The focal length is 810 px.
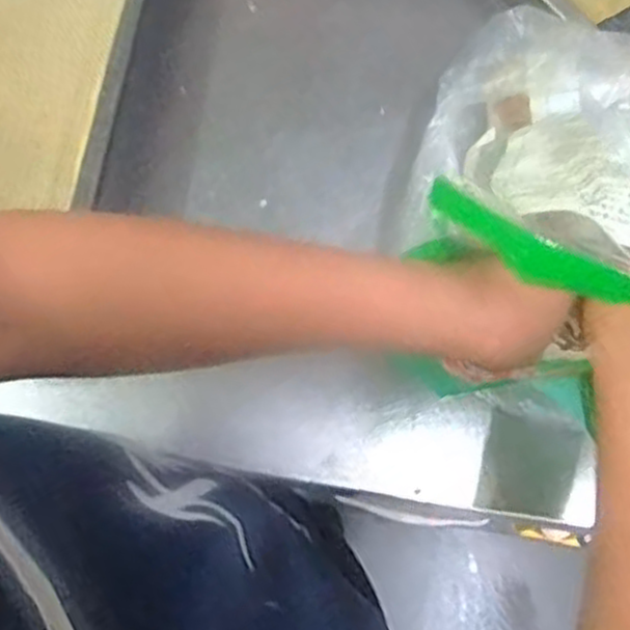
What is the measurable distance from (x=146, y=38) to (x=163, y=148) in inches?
3.92

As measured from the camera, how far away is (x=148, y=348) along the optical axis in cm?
35.1

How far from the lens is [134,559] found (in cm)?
31.5

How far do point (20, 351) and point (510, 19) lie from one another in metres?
0.385

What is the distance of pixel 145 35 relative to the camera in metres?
0.640

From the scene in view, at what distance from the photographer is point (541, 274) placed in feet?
1.092

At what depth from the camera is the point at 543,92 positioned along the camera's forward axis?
52.3 centimetres

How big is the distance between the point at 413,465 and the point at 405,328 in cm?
20.4

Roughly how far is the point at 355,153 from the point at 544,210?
0.263 meters

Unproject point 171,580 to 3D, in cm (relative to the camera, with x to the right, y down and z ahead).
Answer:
(-5.0, 9.5, 31.9)

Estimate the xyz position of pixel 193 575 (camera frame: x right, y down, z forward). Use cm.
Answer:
(-4.4, 9.6, 32.7)

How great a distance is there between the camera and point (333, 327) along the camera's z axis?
1.193 ft

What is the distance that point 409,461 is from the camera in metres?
0.549

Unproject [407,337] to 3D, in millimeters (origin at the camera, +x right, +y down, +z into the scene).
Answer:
(43, 10, 370)

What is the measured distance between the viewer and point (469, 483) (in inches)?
21.20

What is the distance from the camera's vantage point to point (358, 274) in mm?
362

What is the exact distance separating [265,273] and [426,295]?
2.96 inches
